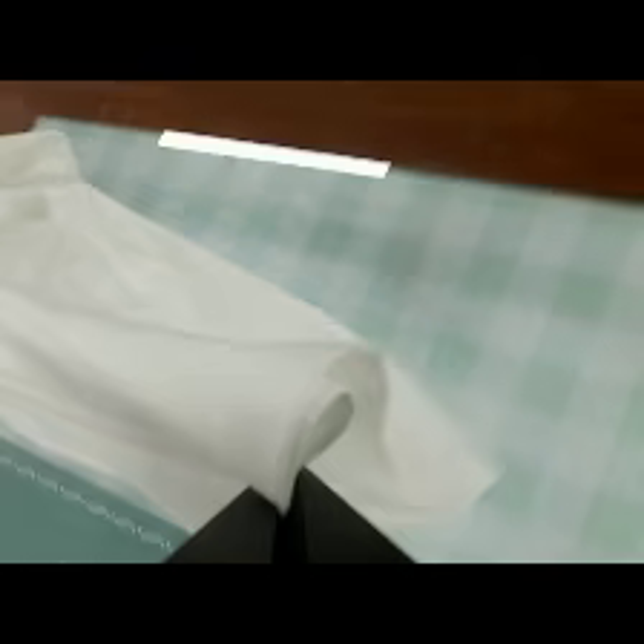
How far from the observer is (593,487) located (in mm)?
481

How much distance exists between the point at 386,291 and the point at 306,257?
93 millimetres

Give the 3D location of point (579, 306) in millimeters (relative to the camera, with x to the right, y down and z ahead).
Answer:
(235, -40, 517)

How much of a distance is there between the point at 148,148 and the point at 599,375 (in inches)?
21.50

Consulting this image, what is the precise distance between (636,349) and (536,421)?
89mm

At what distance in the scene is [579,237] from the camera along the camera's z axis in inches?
21.17

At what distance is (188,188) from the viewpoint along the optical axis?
72.7cm

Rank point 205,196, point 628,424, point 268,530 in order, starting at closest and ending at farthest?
point 268,530
point 628,424
point 205,196

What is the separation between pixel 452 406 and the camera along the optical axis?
534 millimetres

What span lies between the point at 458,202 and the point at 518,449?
0.227 meters

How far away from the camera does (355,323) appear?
59.0cm

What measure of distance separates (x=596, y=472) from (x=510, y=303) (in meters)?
0.147

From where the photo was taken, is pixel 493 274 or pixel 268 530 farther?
pixel 493 274

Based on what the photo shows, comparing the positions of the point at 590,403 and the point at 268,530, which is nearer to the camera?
the point at 268,530

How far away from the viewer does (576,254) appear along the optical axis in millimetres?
533

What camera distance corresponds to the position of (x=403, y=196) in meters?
0.613

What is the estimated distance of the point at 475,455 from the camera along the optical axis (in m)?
0.514

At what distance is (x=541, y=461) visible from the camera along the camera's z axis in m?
0.498

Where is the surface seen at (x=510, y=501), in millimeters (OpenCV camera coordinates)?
(174, 109, 499)

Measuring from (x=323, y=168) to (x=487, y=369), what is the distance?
275mm

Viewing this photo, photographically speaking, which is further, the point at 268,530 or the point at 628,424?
the point at 628,424

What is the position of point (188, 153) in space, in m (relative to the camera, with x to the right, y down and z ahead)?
(-0.103, -0.231, 0.745)

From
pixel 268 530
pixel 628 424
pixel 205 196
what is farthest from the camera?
pixel 205 196
